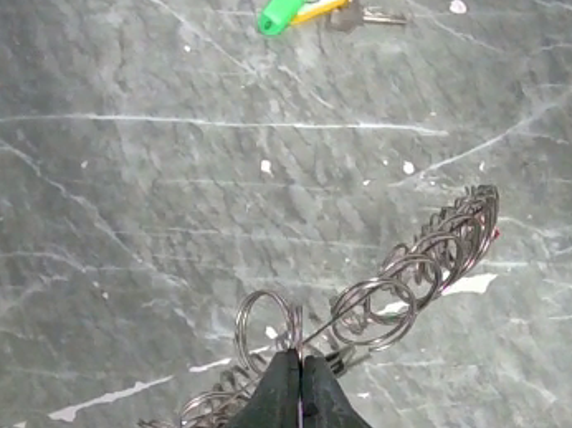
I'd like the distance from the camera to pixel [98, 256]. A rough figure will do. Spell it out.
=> four hundred sixty-two millimetres
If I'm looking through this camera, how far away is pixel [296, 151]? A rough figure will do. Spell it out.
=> four hundred forty millimetres
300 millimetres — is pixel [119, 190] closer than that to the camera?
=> no
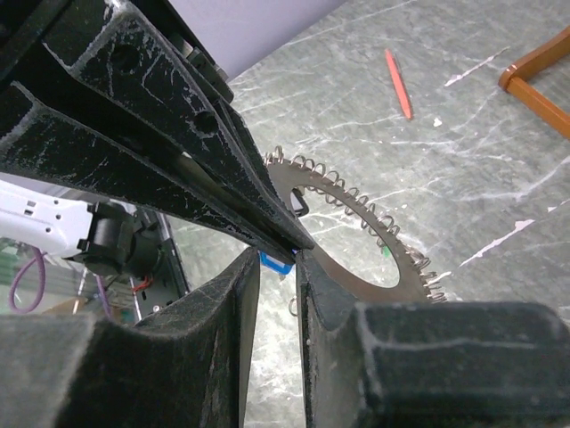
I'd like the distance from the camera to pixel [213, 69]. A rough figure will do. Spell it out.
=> one hundred forty-six millimetres
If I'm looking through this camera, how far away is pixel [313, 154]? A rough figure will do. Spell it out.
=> five hundred forty-five millimetres
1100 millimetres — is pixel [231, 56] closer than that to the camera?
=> yes
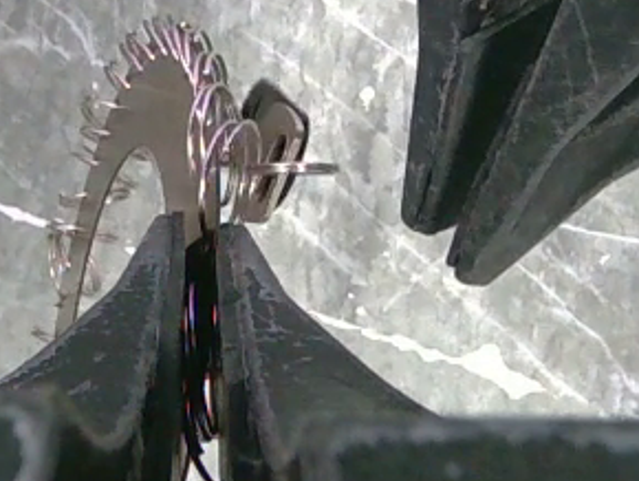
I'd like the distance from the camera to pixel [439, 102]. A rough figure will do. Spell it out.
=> one hundred thirty-six millimetres
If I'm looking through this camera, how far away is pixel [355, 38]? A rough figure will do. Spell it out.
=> four hundred fifty-nine millimetres
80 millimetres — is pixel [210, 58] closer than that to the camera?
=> no
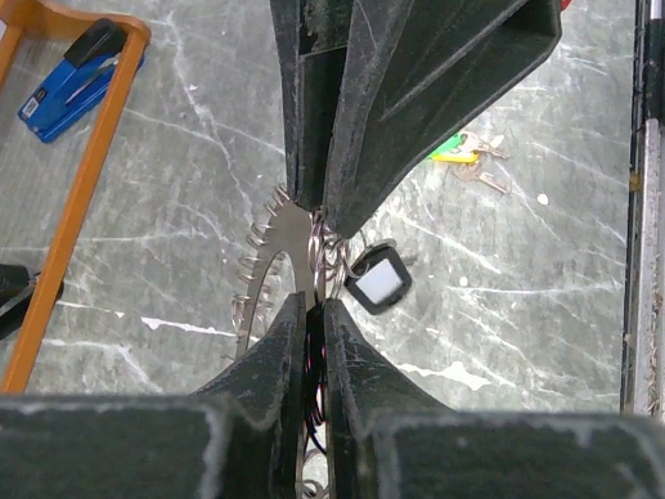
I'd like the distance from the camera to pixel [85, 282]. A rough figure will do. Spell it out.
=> five hundred ten millimetres
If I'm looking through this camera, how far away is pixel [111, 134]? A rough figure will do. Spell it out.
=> five hundred forty-nine millimetres
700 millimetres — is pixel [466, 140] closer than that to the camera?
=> yes
